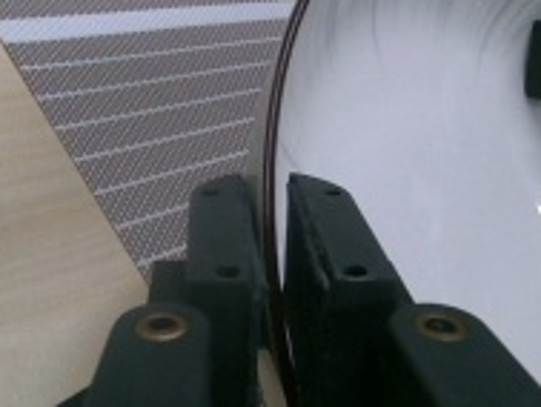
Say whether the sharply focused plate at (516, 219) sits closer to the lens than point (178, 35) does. yes
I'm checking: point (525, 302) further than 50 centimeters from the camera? no
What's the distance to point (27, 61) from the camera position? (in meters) 0.197 meters
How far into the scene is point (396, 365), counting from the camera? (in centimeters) 7.0 centimeters
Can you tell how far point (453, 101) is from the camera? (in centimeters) 18.3 centimeters
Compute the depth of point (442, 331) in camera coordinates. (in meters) 0.073 meters
